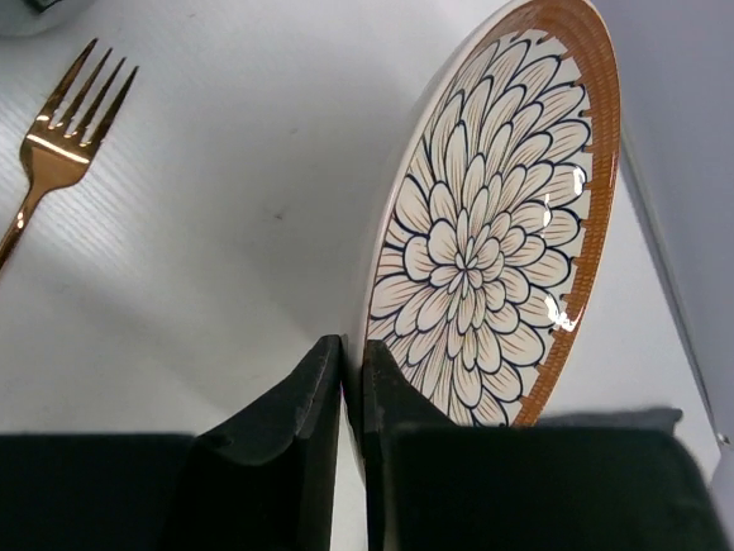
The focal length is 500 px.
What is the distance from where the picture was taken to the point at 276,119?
0.846 feet

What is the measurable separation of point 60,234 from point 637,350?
1.825 feet

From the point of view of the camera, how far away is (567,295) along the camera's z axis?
0.268 metres

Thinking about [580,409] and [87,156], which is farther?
[580,409]

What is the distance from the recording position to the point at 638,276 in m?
0.526

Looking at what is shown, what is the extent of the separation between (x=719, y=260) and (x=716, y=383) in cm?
27.0

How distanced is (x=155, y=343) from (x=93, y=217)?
6.3 cm

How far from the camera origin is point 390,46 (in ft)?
0.973

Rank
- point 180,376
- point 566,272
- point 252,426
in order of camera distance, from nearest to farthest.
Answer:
point 252,426 → point 180,376 → point 566,272

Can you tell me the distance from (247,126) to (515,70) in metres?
0.130

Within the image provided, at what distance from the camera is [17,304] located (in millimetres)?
199

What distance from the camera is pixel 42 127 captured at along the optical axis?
19.7 cm

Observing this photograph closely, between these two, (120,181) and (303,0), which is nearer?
(120,181)

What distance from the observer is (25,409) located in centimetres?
20.4

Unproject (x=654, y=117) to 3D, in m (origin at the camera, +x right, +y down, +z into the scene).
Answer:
(0.270, -0.148, 0.460)

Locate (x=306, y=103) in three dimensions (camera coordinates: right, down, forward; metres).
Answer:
(-0.032, -0.092, 0.267)

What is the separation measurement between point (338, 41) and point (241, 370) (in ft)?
0.611

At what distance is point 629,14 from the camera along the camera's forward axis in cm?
40.5

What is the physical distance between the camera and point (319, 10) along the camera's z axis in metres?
0.266

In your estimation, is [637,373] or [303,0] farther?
[637,373]

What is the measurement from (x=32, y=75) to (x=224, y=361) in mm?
147

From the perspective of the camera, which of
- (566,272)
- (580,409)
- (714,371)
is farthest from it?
(714,371)

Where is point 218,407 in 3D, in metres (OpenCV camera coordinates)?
(-0.077, 0.068, 0.255)
